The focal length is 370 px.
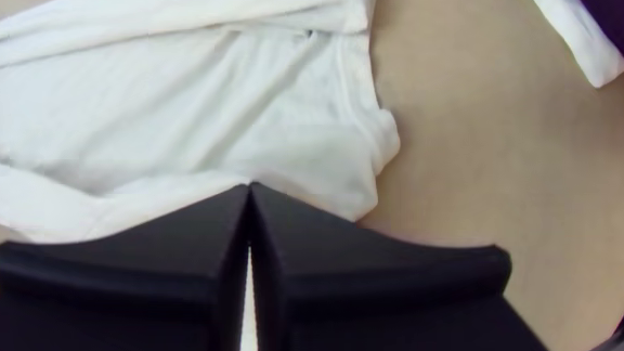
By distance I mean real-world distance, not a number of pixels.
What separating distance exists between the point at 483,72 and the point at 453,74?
0.86 inches

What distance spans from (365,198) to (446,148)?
60 mm

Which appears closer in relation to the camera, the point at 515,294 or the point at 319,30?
the point at 515,294

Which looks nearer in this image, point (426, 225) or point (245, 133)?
point (426, 225)

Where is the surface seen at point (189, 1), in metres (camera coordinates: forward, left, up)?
(0.261, 0.097, 0.137)

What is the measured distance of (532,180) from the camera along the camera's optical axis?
8.12 inches

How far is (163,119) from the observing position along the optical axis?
0.266 m

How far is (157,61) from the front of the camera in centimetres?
27.5

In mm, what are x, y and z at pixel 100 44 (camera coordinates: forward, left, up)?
(294, 199, 118)

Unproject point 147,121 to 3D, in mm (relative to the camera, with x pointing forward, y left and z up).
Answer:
(269, 128, 39)

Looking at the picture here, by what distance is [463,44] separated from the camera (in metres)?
0.226

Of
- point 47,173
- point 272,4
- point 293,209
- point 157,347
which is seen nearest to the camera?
point 157,347

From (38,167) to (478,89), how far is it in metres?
0.381

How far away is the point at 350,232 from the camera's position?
0.220 ft

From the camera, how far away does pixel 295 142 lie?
23.3cm

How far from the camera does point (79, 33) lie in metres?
0.297

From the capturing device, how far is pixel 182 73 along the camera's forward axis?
26.9 cm

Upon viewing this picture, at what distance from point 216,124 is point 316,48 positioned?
89mm

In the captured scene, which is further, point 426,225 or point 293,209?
point 426,225

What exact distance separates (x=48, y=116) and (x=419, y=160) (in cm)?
33.5

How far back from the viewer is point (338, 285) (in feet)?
0.136

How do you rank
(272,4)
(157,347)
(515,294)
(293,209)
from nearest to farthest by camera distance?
(157,347) → (293,209) → (515,294) → (272,4)

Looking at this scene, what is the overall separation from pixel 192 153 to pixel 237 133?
0.123ft
